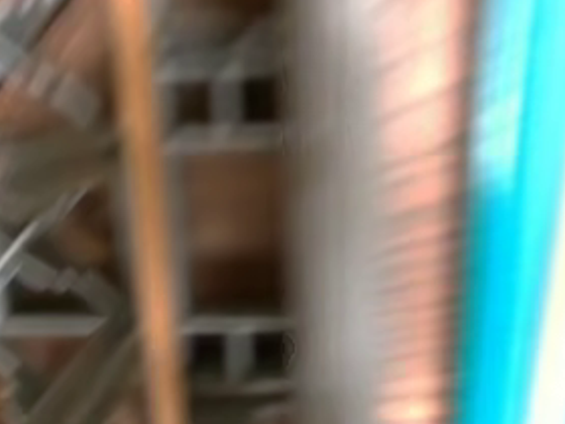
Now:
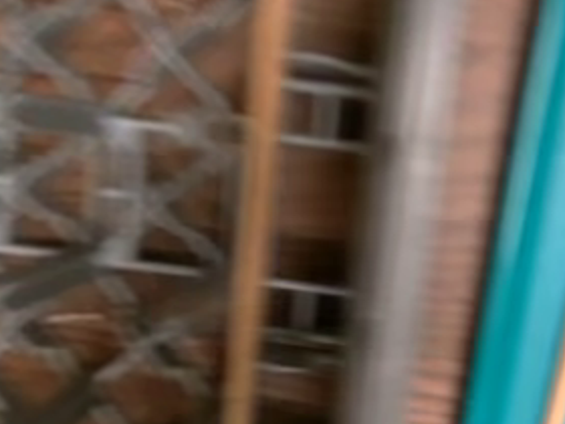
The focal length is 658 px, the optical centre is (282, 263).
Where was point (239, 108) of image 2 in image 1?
[108, 105]
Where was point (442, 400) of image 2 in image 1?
[429, 422]
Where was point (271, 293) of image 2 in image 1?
[192, 335]
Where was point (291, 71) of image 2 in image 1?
[168, 47]
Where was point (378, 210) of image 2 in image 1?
[312, 212]
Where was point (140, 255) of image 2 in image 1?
[20, 312]
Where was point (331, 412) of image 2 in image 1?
out of view
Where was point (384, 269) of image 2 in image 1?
[331, 283]
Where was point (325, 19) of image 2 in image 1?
out of view
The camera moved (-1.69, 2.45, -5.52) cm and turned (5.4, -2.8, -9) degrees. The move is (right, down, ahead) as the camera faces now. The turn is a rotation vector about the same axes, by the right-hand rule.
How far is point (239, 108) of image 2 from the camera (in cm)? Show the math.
Match in image 1: (108, 105)
Lens distortion: small
Corrected for the turn = (108, 105) rotated by (-5.4, 2.8, 9) degrees = (166, 149)
Parallax in x = 166 - 239 = -73 px
Pixels from centre = 166 - 282 = -116 px
Depth = (focal length * move right - pixels from centre * move ahead) / parallax = (658 * (-1.69) - (-116) * (-5.52)) / (-73) = (-1112.02 - 640.32) / (-73) = -1752.34 / (-73) = 24.0 cm
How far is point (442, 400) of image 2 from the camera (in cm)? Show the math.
Match in image 1: (429, 422)
Lens distortion: small
Corrected for the turn = (429, 422) rotated by (-5.4, 2.8, 9) degrees = (435, 516)
Parallax in y = 516 - 400 = 116 px
Pixels from centre = 516 - 263 = 253 px
Depth = (focal length * move down - pixels from centre * move ahead) / parallax = (658 * 2.45 - 253 * (-5.52)) / 116 = (1612.1 - (-1396.56)) / 116 = 3008.66 / 116 = 25.9 cm
